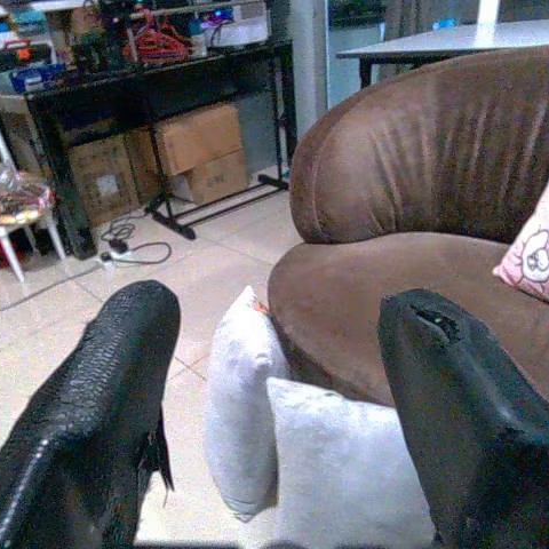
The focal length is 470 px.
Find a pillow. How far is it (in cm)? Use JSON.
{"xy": [247, 355], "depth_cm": 81.0}
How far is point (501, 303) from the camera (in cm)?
76.6
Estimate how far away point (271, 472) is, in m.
0.892
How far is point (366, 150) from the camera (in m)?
1.021
